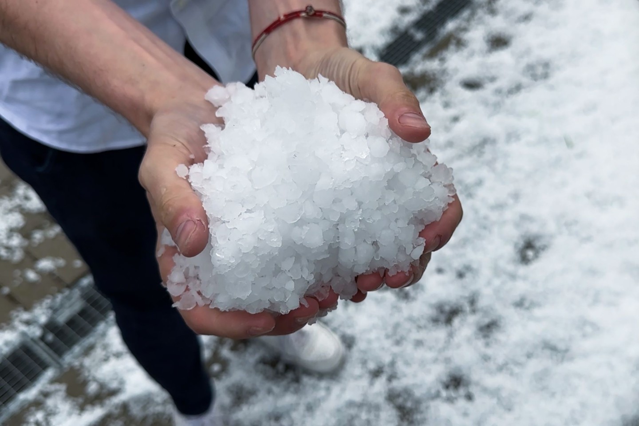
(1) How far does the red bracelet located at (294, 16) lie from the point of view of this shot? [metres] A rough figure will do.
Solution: 0.55 m.
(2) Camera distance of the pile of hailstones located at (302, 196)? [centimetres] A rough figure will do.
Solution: 46 cm.
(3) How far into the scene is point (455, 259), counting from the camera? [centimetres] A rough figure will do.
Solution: 77 cm.
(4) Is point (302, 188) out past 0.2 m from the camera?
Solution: Yep.
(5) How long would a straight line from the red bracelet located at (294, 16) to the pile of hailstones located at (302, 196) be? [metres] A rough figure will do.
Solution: 0.16 m.
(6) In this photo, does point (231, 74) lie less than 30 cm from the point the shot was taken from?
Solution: Nope.
